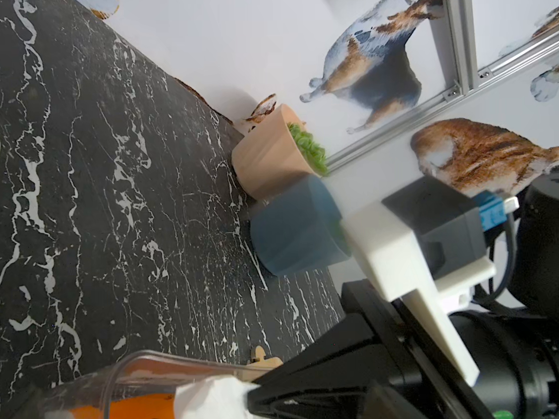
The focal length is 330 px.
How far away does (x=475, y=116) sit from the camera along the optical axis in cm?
85.4

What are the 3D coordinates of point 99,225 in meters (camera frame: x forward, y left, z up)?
(0.283, 0.168, -0.014)

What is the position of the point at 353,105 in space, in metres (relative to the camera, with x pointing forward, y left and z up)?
(0.814, -0.156, 0.220)

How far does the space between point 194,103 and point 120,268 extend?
37.1 cm

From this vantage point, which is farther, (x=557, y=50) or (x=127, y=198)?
(x=557, y=50)

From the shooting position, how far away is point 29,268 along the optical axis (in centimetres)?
21.1

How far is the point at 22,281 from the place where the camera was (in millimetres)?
203

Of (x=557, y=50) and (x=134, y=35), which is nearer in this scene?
(x=134, y=35)

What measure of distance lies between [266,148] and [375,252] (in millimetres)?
438

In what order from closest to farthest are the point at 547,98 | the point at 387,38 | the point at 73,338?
the point at 73,338 → the point at 387,38 → the point at 547,98

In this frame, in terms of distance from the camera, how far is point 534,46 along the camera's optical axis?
0.813m

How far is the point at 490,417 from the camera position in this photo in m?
0.168

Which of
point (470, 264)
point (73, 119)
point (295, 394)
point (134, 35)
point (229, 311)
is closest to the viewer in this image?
point (470, 264)

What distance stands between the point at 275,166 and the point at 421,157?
1.517 ft

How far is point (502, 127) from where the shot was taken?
2.711 feet

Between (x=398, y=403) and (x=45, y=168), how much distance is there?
294 mm

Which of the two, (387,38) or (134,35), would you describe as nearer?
(134,35)

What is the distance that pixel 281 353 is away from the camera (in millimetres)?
481

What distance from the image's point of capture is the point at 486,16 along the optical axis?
71.9 centimetres

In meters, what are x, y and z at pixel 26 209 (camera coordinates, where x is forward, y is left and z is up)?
(0.226, 0.197, 0.000)

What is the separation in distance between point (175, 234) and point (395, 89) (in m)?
0.638

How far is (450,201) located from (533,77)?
0.833 metres

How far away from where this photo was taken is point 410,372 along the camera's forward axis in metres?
0.182
